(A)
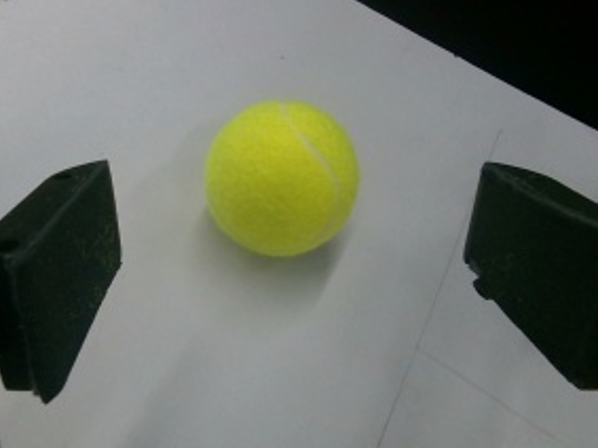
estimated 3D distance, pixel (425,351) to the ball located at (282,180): 108 mm
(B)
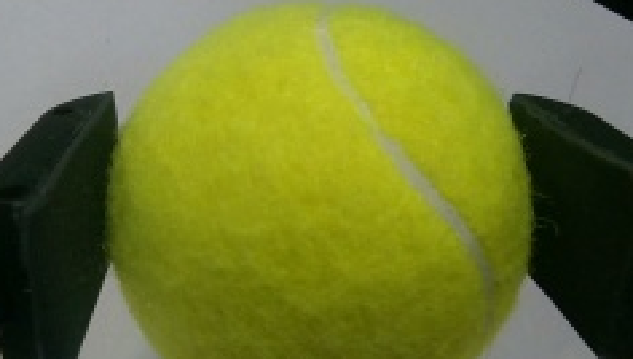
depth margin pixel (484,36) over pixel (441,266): 205 mm
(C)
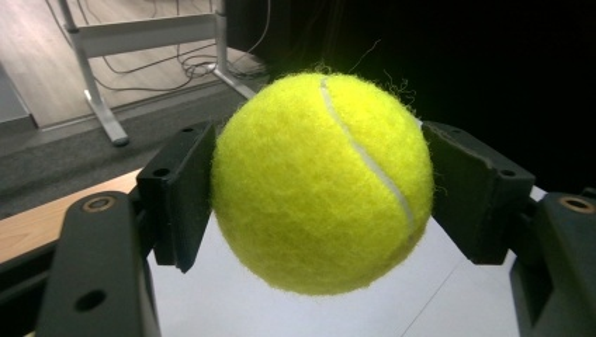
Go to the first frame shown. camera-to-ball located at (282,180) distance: 171 mm
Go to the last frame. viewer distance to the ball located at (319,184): 78 mm
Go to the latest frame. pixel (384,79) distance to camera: 1482 mm
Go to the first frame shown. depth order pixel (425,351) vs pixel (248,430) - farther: Pixel (425,351)
